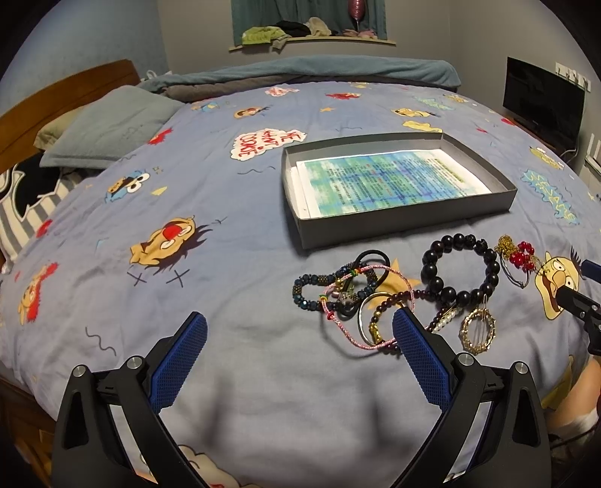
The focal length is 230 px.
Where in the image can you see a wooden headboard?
(68,90)

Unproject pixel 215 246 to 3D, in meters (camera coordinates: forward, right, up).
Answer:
(0.230, -0.089, 0.001)

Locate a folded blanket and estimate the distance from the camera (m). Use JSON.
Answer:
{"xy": [308, 71], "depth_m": 0.924}

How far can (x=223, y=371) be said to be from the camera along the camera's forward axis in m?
0.152

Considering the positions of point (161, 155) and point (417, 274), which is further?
point (161, 155)

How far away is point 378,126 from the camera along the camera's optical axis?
441 mm

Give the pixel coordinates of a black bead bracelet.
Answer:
(460, 268)

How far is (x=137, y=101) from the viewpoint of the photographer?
0.704m

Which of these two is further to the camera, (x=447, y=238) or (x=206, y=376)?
(x=447, y=238)

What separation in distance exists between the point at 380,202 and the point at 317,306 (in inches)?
5.93

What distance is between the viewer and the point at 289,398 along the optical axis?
0.141 meters

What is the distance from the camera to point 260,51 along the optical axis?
157.7 centimetres

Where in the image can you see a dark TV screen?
[545, 98]

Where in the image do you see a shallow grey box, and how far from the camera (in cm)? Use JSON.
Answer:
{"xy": [394, 222], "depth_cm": 20.6}

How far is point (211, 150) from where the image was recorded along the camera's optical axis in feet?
1.426

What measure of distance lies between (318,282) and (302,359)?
66mm

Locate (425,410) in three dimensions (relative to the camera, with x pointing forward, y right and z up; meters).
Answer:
(0.120, 0.091, -0.119)

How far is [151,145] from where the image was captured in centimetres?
51.1

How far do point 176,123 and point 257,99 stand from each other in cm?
31.6

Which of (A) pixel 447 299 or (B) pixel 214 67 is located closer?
(A) pixel 447 299

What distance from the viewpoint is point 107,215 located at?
0.322 metres

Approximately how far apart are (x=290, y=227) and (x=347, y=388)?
16.9 centimetres

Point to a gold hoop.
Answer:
[479, 332]
